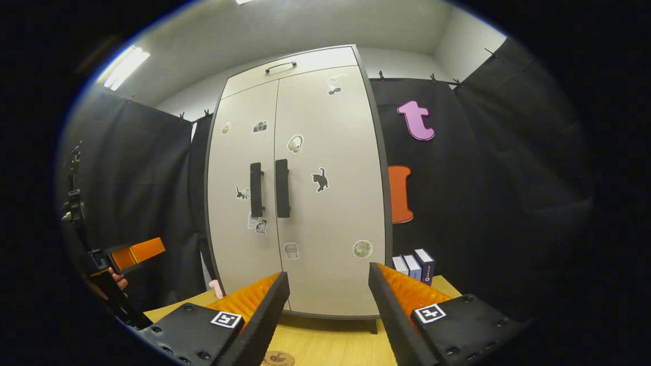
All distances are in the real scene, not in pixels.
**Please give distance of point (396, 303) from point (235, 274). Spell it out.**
fifty-five centimetres

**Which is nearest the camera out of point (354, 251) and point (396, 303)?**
point (396, 303)

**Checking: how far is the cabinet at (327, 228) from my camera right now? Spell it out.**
forty centimetres

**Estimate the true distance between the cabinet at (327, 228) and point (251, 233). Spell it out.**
twenty-two centimetres

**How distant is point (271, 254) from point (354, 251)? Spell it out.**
twenty-two centimetres

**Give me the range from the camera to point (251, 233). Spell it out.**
forty-five centimetres

